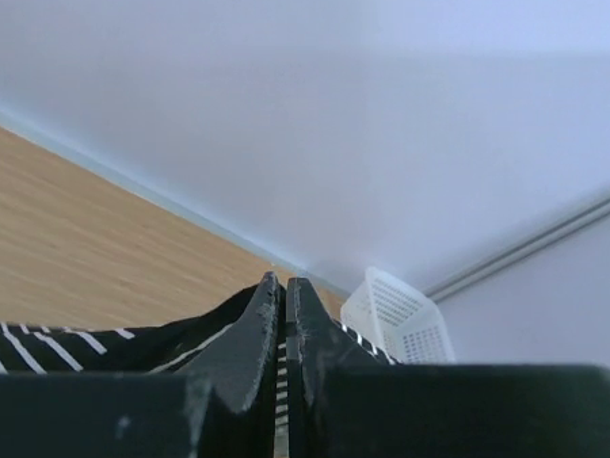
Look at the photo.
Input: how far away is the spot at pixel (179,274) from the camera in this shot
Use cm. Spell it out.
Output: seventy-nine centimetres
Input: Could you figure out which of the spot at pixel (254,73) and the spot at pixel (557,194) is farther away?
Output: the spot at pixel (557,194)
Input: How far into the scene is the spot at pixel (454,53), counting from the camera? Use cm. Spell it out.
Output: seventy-one centimetres
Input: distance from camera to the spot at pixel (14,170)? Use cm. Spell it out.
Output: sixty-seven centimetres
